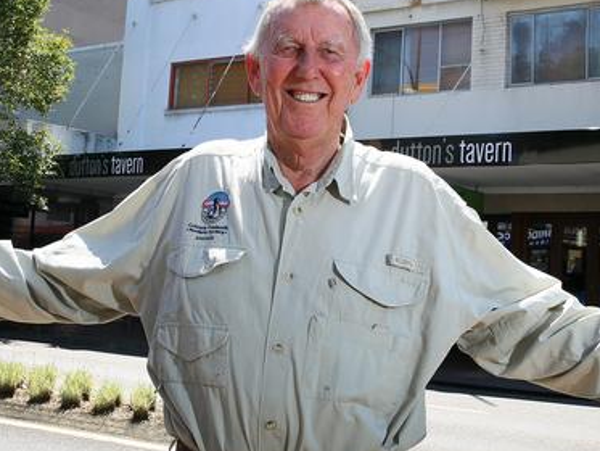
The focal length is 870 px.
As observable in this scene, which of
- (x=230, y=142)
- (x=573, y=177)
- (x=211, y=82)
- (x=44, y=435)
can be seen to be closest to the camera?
(x=230, y=142)

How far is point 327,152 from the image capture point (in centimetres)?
262

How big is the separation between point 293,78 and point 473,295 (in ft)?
2.73

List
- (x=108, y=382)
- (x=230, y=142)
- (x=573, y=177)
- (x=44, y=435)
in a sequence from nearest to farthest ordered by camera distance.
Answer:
(x=230, y=142) → (x=44, y=435) → (x=108, y=382) → (x=573, y=177)

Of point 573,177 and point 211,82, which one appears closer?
point 573,177

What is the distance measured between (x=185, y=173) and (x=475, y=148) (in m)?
13.6

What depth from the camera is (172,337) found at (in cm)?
242

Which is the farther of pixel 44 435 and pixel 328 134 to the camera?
pixel 44 435

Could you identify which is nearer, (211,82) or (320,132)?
(320,132)

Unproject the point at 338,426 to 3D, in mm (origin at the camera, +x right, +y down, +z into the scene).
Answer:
(102, 526, 2281)

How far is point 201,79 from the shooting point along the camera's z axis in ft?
75.9

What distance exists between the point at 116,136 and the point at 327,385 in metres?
23.1

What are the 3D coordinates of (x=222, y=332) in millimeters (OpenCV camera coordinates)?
(-207, 287, 2342)

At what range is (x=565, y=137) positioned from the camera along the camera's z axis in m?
14.9

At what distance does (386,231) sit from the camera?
2.49m

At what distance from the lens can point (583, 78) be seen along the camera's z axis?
1760 cm

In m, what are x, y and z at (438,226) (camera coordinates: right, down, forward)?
(0.41, 0.00, 2.54)

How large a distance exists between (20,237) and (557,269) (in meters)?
16.0

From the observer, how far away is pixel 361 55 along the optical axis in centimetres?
268

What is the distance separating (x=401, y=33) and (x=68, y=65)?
7.73 m

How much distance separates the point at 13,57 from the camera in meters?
19.0

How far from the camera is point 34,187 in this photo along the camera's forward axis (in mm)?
19718

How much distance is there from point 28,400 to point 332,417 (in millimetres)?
7308
